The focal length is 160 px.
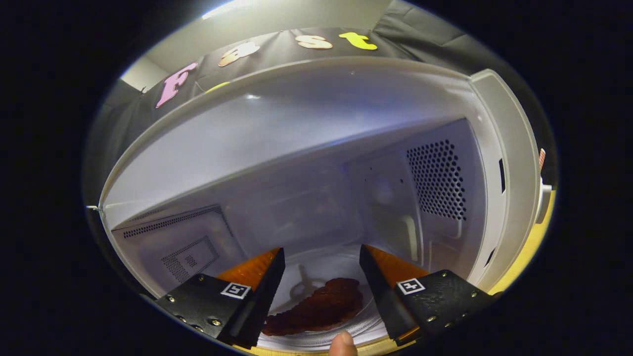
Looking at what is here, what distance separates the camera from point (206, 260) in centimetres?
18.8

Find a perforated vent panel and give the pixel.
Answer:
(437, 180)

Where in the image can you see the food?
[316, 309]

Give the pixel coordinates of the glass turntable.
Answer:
(316,269)

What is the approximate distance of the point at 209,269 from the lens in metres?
0.183

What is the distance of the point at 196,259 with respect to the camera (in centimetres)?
16.7
